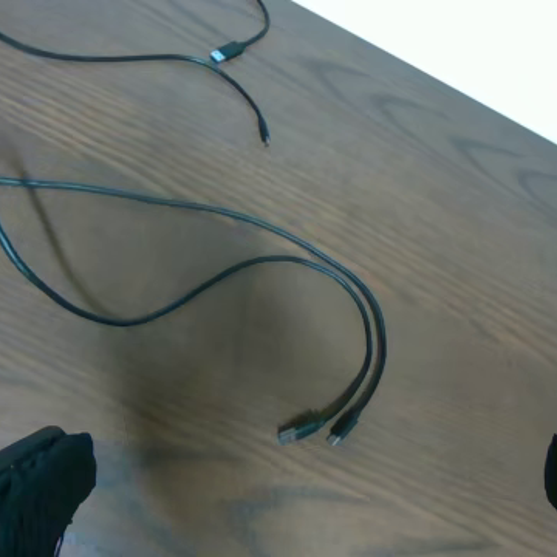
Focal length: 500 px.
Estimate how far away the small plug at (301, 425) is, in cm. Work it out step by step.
Real span ≈ 3.7 cm
Endpoints: (276, 438), (319, 417)
Span in pixels = √((319 - 276)² + (438 - 417)²) = 48 px
Depth = focal length × real span / span in pixels = 500 × 3.7 / 48 = 38.5 cm
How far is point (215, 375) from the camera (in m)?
0.375
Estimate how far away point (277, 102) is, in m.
0.531
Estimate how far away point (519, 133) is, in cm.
67.5
